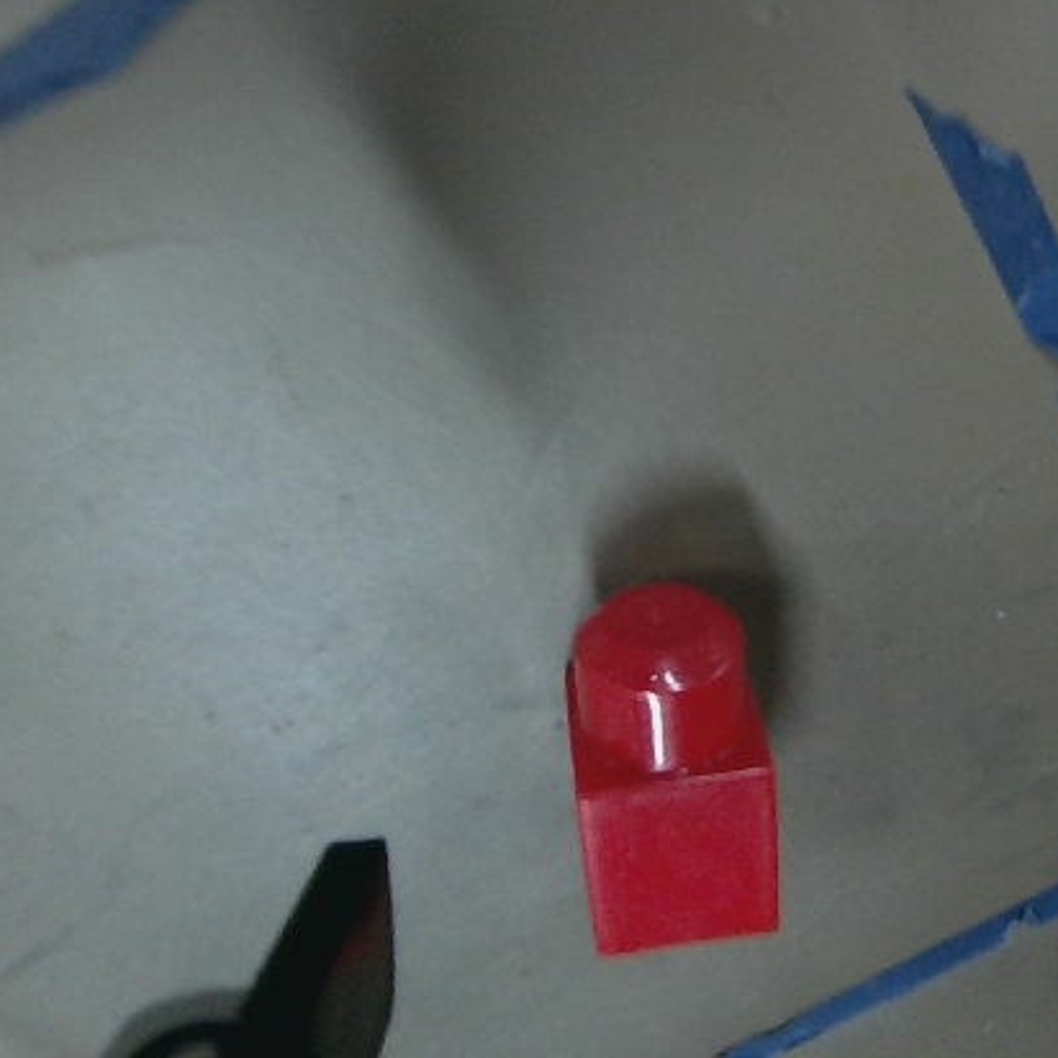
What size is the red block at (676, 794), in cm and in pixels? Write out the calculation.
Actual span ≈ 6.0 cm
Opposite edges: (649, 584), (695, 940)
Apparent span = sqrt((695 - 649)^2 + (940 - 584)^2) = 359 px
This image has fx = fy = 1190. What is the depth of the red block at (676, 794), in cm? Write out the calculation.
Distance from the camera = focal length * actual span / apparent span = 1190 * 6.0 / 359 = 19.9 cm
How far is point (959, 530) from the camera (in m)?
0.20
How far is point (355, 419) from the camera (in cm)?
17.9
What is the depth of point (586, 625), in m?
0.19
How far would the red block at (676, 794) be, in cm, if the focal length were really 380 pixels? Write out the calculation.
Distance from the camera = focal length * actual span / apparent span = 380 * 6.0 / 359 = 6.4 cm
